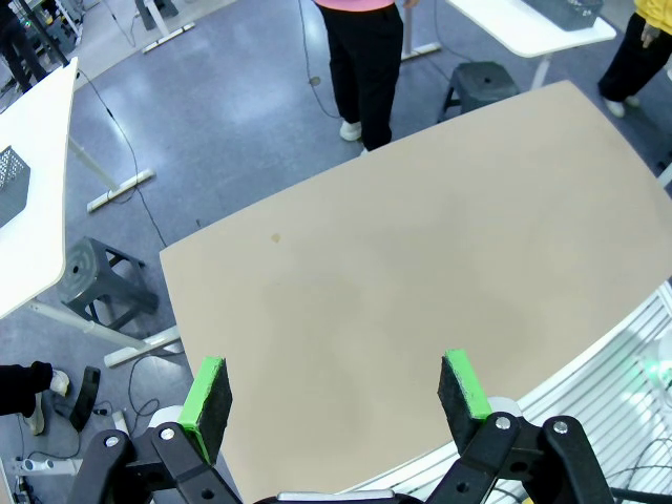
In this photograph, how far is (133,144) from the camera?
218.5 centimetres

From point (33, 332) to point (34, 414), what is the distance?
0.527m

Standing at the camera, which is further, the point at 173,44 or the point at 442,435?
the point at 173,44

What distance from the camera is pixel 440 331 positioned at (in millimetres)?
665

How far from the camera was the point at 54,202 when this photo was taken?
3.021 ft

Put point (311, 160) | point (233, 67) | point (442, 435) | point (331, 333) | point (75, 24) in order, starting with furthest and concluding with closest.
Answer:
point (75, 24), point (233, 67), point (311, 160), point (331, 333), point (442, 435)

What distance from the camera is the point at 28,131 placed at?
110.2 cm

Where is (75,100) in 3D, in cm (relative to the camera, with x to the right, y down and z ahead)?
(-226.4, -138.3, 256.1)

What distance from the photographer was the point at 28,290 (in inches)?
32.11

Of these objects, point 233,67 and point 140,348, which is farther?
point 233,67

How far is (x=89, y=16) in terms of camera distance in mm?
3410

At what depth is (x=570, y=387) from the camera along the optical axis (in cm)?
70.8

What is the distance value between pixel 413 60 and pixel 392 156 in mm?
1750

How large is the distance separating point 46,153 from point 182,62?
73.48 inches

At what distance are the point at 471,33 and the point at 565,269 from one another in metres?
2.321

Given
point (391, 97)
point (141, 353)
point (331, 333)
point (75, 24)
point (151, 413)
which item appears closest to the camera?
point (331, 333)

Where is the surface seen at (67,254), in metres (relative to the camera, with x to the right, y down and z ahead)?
(-1.199, -0.020, 1.415)

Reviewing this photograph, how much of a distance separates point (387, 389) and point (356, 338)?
4.24 inches

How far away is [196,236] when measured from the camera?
0.800 m

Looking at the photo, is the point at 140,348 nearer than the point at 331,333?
No

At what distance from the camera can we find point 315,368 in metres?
0.666

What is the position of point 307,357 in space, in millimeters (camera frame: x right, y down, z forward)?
(-51, 178, 674)

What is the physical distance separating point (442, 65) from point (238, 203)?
151.9 cm
